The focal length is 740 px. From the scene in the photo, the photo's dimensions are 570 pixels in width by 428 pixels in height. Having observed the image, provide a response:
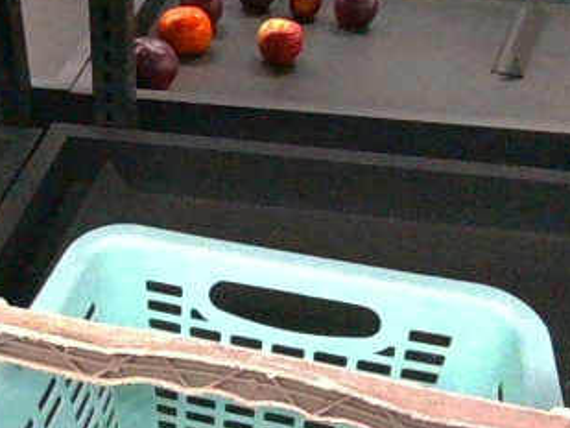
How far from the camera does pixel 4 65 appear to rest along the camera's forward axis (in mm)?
814

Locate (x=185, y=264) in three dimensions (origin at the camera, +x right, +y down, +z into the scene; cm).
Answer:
(-6.5, 3.3, 47.5)

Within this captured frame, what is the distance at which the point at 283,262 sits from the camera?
0.467 meters

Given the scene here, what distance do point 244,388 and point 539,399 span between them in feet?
0.623

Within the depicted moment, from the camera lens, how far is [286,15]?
4.690 ft

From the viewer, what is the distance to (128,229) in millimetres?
477

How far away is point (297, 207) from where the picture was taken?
0.847 m

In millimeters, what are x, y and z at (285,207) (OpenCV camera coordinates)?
(-1, -8, 848)

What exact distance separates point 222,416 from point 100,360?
9.59 inches

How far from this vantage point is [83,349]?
0.304 meters

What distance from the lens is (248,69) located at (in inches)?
47.66

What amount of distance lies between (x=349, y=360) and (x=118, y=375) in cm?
22.3

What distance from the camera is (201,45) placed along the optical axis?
121.8cm

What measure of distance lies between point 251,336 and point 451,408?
219mm

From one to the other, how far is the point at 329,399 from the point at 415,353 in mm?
208

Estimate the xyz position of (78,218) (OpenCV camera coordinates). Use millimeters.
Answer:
(-220, 5, 769)

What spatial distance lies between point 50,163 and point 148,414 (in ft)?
1.114

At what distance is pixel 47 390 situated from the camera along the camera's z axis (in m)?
0.404
